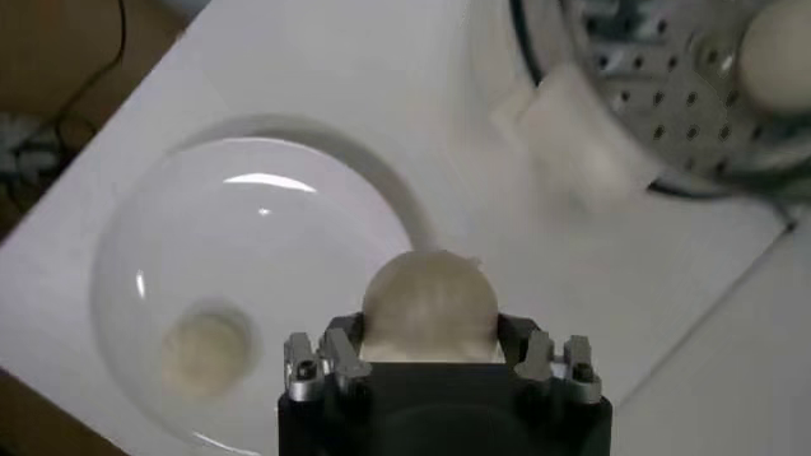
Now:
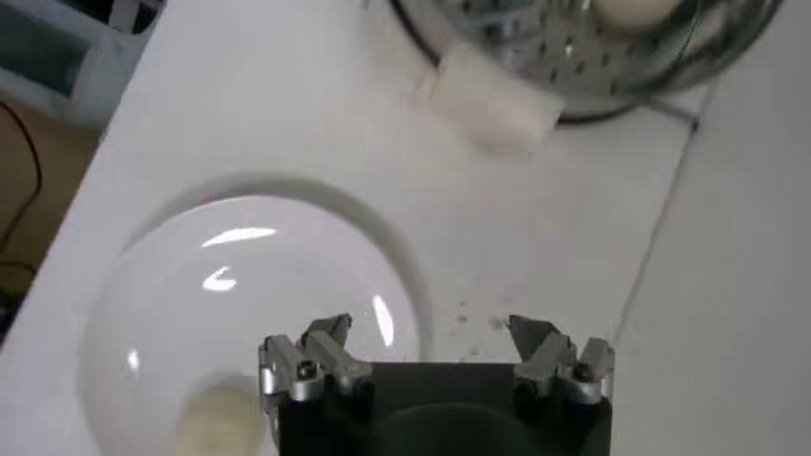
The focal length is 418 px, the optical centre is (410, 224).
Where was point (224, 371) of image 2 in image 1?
[227, 303]
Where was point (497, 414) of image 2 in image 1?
on the gripper
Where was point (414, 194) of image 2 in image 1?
[470, 195]
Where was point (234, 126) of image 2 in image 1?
[314, 65]
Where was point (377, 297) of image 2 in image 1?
hidden
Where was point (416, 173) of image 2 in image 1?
[481, 175]
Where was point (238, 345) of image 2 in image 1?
[248, 283]
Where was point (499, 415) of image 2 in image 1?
on the gripper
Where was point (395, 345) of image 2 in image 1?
hidden
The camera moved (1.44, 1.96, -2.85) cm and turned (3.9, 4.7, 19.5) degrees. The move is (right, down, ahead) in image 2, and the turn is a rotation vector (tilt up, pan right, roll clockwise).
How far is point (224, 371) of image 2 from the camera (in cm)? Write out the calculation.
In image 1: (227, 303)
Lens distortion: small
Without the rotation = (227, 303) rotated by (-3.9, -4.7, -19.5) degrees = (226, 402)
Parallax in y = 402 − 371 = 31 px
Pixels from centre = 402 − 224 = 178 px
Depth = (focal length × move down − pixels from centre × move ahead) ÷ parallax = (418 × 1.96 − 178 × (-2.85)) ÷ 31 = (819.28 − (-507.3)) ÷ 31 = 1326.58 ÷ 31 = 42.8 cm
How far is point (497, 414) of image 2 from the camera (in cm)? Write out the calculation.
In image 1: it moves with the camera, so can't triangulate
Depth ≈ 13.6 cm
